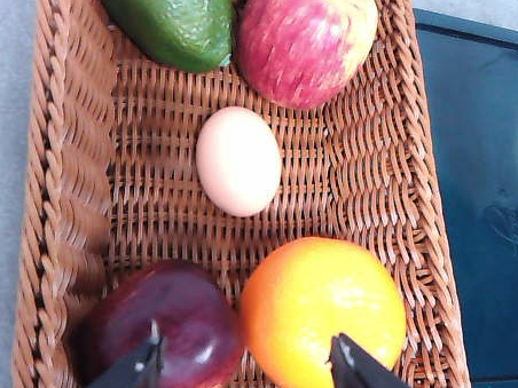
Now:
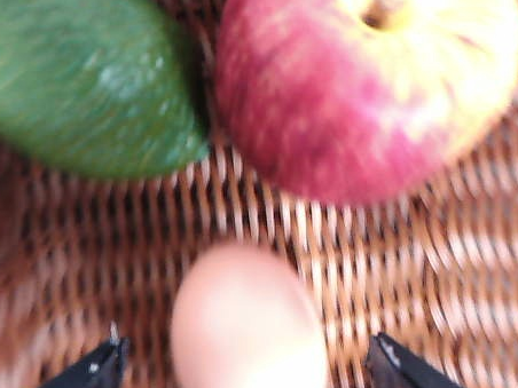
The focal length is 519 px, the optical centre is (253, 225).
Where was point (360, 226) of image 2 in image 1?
[296, 137]
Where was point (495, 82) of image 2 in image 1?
[366, 28]
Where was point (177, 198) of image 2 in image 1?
[199, 101]
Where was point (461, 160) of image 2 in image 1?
[350, 106]
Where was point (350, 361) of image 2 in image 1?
[285, 212]
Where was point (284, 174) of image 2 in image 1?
[275, 56]
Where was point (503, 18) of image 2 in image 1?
[369, 5]
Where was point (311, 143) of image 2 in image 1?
[292, 32]
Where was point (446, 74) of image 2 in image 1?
[347, 14]
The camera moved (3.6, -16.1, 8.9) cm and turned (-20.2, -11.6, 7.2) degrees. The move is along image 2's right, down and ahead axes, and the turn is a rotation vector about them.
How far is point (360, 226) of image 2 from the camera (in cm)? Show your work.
Match in image 1: (296, 137)
Lens distortion: small
Corrected for the turn = (296, 137) rotated by (20.2, 11.6, -7.2) degrees = (393, -94)
Disparity in y = -94 - 226 = -320 px
Pixels from centre = -94 - 225 = -319 px
Depth = (focal length · move down - pixels from centre · move ahead) / disparity = (519 · (-16.1) - (-319) · 8.9) / (-320) = (-8355.9 - (-2839.1)) / (-320) = -5516.8 / (-320) = 17.2 cm
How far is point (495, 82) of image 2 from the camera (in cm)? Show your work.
Match in image 1: (366, 28)
Lens distortion: small
Corrected for the turn = (366, 28) rotated by (20.2, 11.6, -7.2) degrees = (480, -281)
Disparity in y = -281 - 82 = -363 px
Pixels from centre = -281 - 225 = -506 px
Depth = (focal length · move down - pixels from centre · move ahead) / disparity = (519 · (-16.1) - (-506) · 8.9) / (-363) = (-8355.9 - (-4503.4)) / (-363) = -3852.5 / (-363) = 10.6 cm
